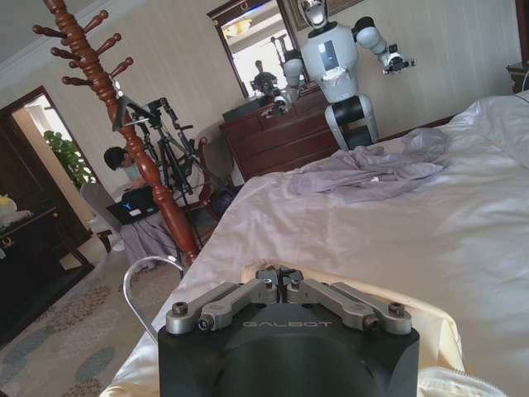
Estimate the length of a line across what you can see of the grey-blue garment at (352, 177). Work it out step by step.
Physical size ≈ 56.6 cm
Opposite edges: (297, 193), (445, 151)
Size in pixels = √((445 − 297)² + (193 − 151)²) = 154 px
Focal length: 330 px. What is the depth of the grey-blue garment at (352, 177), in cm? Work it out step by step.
Distance from the camera = focal length × physical size ÷ size in pixels = 330 × 56.6 ÷ 154 = 121.3 cm
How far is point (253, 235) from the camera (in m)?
1.151
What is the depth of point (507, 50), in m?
2.848
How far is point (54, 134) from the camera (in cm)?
445.7
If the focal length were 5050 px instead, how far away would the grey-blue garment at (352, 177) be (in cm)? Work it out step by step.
Distance from the camera = focal length × physical size ÷ size in pixels = 5050 × 56.6 ÷ 154 = 1856.0 cm
